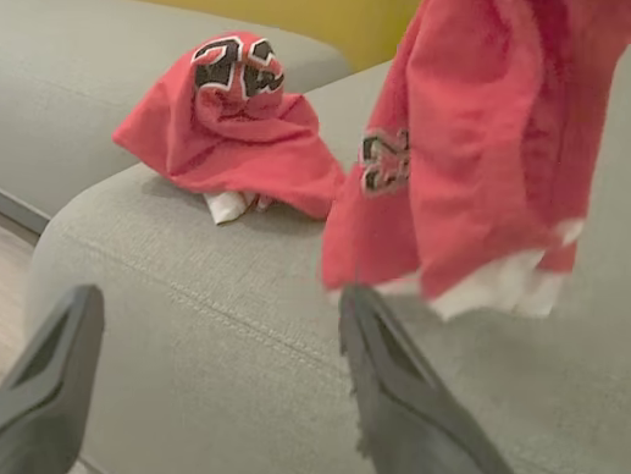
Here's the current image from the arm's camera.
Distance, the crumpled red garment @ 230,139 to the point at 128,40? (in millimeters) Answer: ~624 millimeters.
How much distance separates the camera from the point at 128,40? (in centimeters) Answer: ~98.0 centimeters.
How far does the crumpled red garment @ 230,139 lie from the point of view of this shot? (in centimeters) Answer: ~47.0 centimeters.
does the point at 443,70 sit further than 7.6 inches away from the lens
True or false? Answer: True.
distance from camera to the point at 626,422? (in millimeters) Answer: ~353 millimeters.
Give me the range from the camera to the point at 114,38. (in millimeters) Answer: ~990 millimeters.
